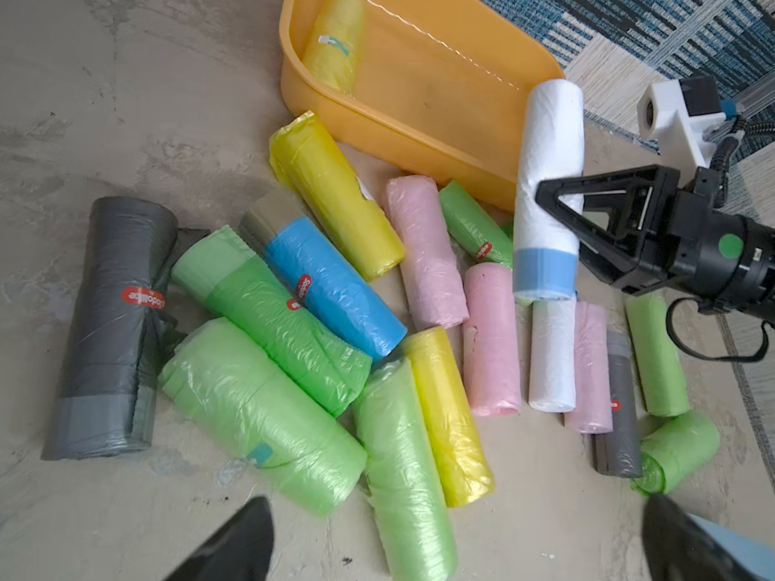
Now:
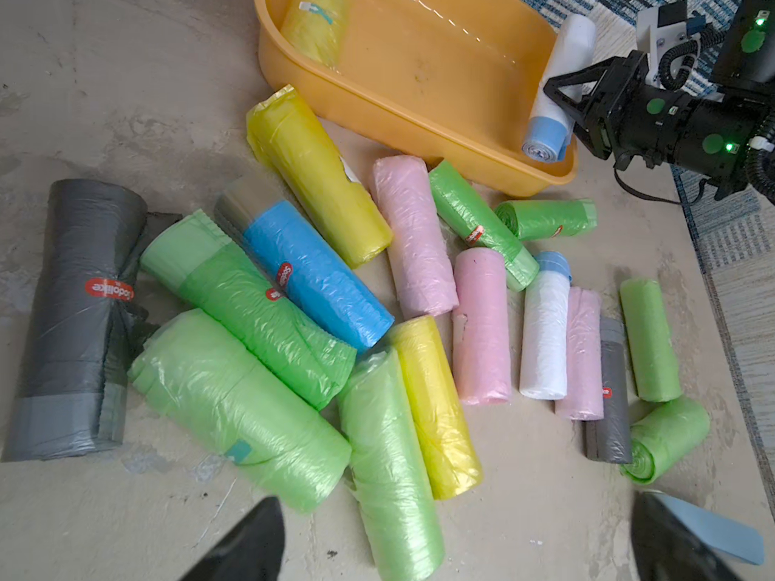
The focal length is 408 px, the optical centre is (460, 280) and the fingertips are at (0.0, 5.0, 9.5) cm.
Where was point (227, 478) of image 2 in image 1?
[247, 483]
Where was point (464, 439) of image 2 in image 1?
[475, 447]
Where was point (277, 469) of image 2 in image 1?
[296, 472]
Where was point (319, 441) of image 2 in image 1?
[337, 446]
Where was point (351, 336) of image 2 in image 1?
[366, 345]
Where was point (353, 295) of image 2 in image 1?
[368, 307]
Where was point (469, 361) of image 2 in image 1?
[479, 372]
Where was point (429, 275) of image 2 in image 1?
[440, 289]
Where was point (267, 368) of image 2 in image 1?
[287, 375]
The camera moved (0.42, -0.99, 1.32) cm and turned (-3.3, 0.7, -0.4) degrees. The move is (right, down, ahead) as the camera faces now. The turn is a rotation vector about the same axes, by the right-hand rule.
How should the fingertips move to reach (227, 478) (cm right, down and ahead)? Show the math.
Match in image 1: (247, 483)
Lens distortion: small
Without the rotation = (247, 483) rotated by (3.3, -0.7, 0.4) degrees = (245, 454)
Shift in y = 454 - 478 = -24 px
Pixels from centre = 454 - 280 = 174 px
Depth = (focal length * move down - pixels from centre * move ahead) / shift = (408 * (-0.99) - 174 * 1.32) / (-24) = (-403.92 - 229.68) / (-24) = -633.6 / (-24) = 26.4 cm
Right of the camera: about -15.0 cm
Down from the camera: about 12.1 cm
From the fingertips = (right, down, depth) - fingertips = (-15.0, 12.1, 26.4) - (0.0, 5.0, 9.5) = (-15.0, 7.1, 16.9) cm
Between the fingers? no
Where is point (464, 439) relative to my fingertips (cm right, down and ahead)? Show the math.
Match in image 1: (475, 447)
Lens distortion: small
Without the rotation = (475, 447) rotated by (3.3, -0.7, 0.4) degrees = (469, 420)
Shift in y = 420 - 439 = -19 px
Pixels from centre = 420 - 280 = 140 px
Depth = (focal length * move down - pixels from centre * move ahead) / shift = (408 * (-0.99) - 140 * 1.32) / (-19) = (-403.92 - 184.8) / (-19) = -588.72 / (-19) = 31.0 cm
Right of the camera: about 0.3 cm
Down from the camera: about 11.4 cm
From the fingertips = (right, down, depth) - fingertips = (0.3, 11.4, 31.0) - (0.0, 5.0, 9.5) = (0.3, 6.4, 21.5) cm
Between the fingers? no
